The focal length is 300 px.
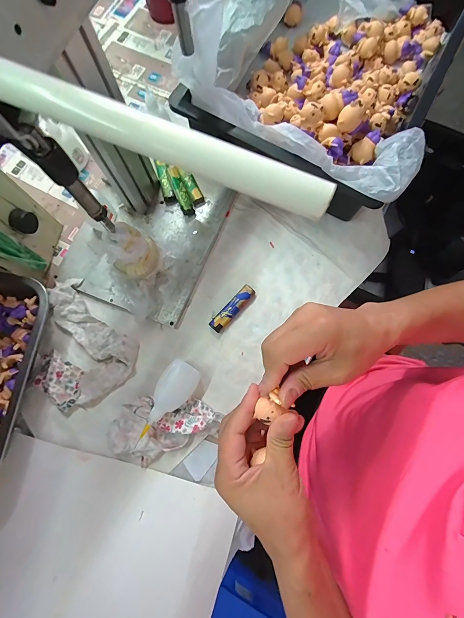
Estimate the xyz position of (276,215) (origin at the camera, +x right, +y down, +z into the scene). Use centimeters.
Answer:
(6.9, -14.5, 46.6)

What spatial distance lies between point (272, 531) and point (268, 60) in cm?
65.4

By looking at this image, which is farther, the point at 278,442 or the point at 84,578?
the point at 84,578

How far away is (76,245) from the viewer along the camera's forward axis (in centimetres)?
46.8

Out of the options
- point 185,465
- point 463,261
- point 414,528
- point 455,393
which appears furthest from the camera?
point 463,261

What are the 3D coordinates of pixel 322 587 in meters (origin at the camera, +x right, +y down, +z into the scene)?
(0.074, 0.227, 0.247)

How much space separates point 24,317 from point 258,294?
1.058 ft

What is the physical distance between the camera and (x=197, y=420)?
387 millimetres

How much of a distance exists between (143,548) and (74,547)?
0.293 ft

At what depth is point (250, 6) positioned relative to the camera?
0.418m

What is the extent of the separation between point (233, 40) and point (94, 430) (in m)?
0.557

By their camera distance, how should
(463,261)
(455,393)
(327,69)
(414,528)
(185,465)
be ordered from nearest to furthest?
(414,528)
(455,393)
(185,465)
(327,69)
(463,261)

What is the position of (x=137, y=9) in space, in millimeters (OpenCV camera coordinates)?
(-185, -584, 588)

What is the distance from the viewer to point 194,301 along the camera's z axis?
443 mm

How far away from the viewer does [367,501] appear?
26.1 centimetres

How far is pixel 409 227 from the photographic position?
644 mm

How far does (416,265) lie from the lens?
64.8 cm

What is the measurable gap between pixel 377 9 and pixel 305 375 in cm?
63.3

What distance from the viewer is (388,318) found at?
27.4cm

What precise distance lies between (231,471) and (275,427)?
5.1cm

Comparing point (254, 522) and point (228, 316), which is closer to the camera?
point (254, 522)

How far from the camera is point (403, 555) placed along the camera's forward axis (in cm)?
20.6

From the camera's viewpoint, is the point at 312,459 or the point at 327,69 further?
the point at 327,69
